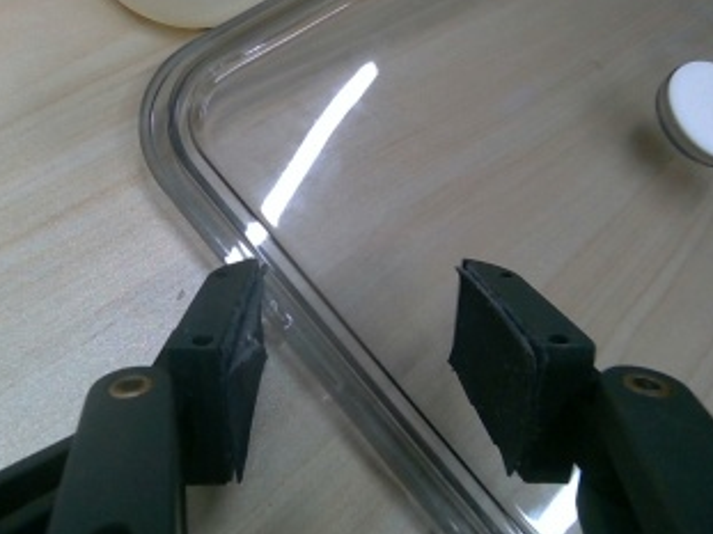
[request] Which of the knob at 709,108 and pixel 69,19 is the camera farther from?
[reply] The farther one is the knob at 709,108.
[request] Quick one: depth of pixel 367,335?
[reply] 0.121 metres or so.
[request] Along the viewing direction, how far away is pixel 143,33?
[reply] Around 0.134 metres.
[request] Tell me how much more distant pixel 572,156 is than pixel 251,273.
[reply] 0.081 metres more distance.
[request] Give the depth of pixel 299,370 relative to the camera.
[reply] I'd say 0.112 metres.
[request] distance from the knob at 709,108 to pixel 367,335?
[reply] My estimate is 0.140 metres.
